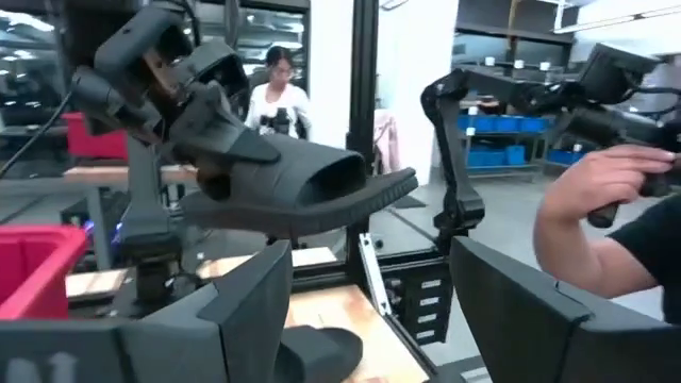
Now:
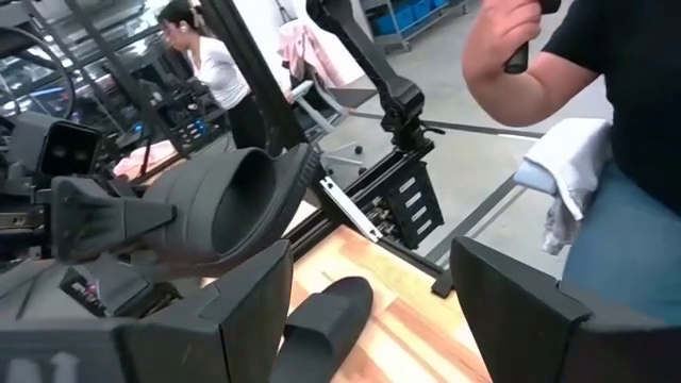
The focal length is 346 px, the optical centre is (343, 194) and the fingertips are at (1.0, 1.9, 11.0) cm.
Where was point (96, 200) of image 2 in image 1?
[226, 114]
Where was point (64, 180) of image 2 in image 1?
[216, 87]
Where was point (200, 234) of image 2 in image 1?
[290, 185]
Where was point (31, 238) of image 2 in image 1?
[166, 105]
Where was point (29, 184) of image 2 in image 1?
[190, 76]
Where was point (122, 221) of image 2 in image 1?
[234, 140]
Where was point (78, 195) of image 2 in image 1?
[217, 103]
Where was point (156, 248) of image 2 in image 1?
[235, 183]
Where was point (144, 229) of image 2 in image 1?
[245, 155]
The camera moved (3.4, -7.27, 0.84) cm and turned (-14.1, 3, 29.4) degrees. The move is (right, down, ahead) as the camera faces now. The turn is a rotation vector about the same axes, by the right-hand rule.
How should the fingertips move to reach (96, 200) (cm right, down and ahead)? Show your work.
Same point in image 1: (226, 114)
Lens distortion: small
Corrected for the turn = (226, 114) rotated by (14.1, -3, -29.4) degrees = (148, 100)
Shift in y = 100 - 200 = -100 px
Pixels from centre = 100 - 194 = -94 px
Depth = (focal length * move down - pixels from centre * move ahead) / shift = (346 * (-7.27) - (-94) * 0.84) / (-100) = (-2515.42 - (-78.96)) / (-100) = -2436.46 / (-100) = 24.4 cm
Right of the camera ≈ -17.7 cm
Down from the camera ≈ 0.4 cm
Offset = (right, down, depth) - fingertips = (-17.7, 0.4, 24.4) - (1.0, 1.9, 11.0) = (-18.7, -1.5, 13.4) cm
Between the fingers? no
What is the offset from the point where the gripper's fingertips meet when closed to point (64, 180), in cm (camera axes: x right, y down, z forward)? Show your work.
Same point in image 1: (216, 87)
Lens distortion: small
Corrected for the turn = (216, 87) rotated by (14.1, -3, -29.4) degrees = (120, 78)
Shift in y = 78 - 180 = -102 px
Pixels from centre = 78 - 194 = -116 px
Depth = (focal length * move down - pixels from centre * move ahead) / shift = (346 * (-7.27) - (-116) * 0.84) / (-102) = (-2515.42 - (-97.44)) / (-102) = -2417.98 / (-102) = 23.7 cm
Right of the camera ≈ -19.4 cm
Down from the camera ≈ -1.0 cm
Offset = (right, down, depth) - fingertips = (-19.4, -1.0, 23.7) - (1.0, 1.9, 11.0) = (-20.4, -2.9, 12.7) cm
Between the fingers? no
